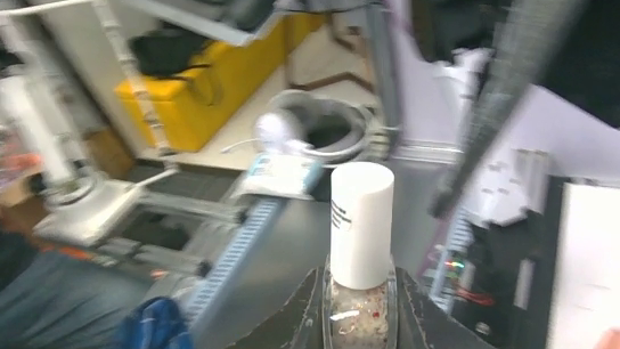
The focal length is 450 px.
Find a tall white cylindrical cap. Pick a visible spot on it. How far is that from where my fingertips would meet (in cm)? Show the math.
Where the fingertips would meet: at (361, 280), depth ≈ 14.9 cm
Tall white cylindrical cap: at (360, 183), depth ≈ 10.5 cm
Ahead = object depth - fingertip depth = 10.5 - 14.9 = -4.4 cm
Right of the fingertips ≈ 0.0 cm
Down from the fingertips ≈ -2.8 cm
Distance = √(ahead² + right² + down²) = √((-4.4)² + 0.0² + (-2.8)²) = 5.2 cm
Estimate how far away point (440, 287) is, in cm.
65.4
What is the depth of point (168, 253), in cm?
77.3
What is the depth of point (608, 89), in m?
0.159
